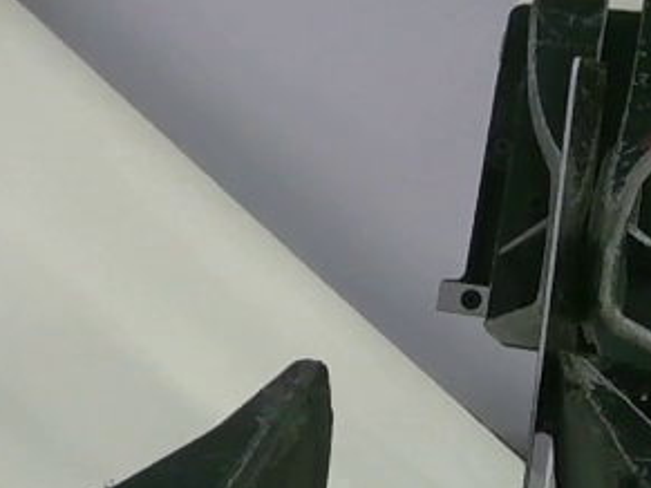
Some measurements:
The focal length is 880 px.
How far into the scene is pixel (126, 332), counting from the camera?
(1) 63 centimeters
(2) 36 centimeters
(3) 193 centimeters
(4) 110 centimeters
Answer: 1
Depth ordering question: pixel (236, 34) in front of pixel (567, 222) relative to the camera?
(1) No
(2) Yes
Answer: 1
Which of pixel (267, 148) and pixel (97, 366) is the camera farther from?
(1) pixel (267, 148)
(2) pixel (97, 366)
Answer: 1
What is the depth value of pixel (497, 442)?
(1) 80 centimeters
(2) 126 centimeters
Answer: 1
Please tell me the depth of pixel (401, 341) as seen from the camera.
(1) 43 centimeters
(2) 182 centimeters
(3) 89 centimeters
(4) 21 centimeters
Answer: 3
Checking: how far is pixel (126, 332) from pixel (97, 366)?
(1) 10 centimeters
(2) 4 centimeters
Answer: 2
